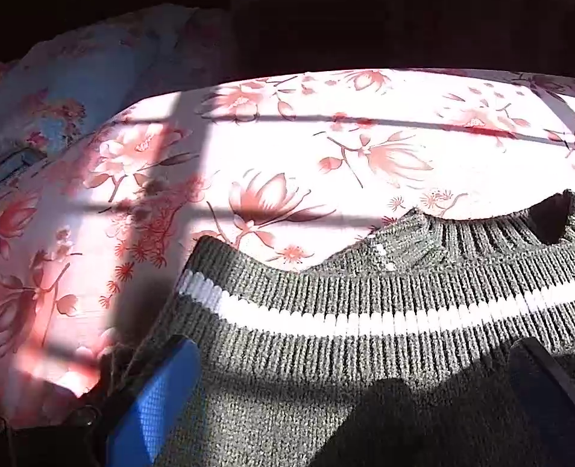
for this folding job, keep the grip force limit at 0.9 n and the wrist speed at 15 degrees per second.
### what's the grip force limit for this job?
the grip force limit is 0.9 n.

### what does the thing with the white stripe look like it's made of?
it looks like a ribbed knit, maybe wool or something similar.

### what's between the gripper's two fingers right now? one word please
sweater

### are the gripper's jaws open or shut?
they're wide open

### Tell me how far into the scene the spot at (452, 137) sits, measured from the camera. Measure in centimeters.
I'd say 26.6 centimetres.

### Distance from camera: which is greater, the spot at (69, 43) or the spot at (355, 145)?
It would be the spot at (69, 43).

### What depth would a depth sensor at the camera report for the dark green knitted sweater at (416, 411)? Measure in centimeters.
12.4 centimetres from the camera.

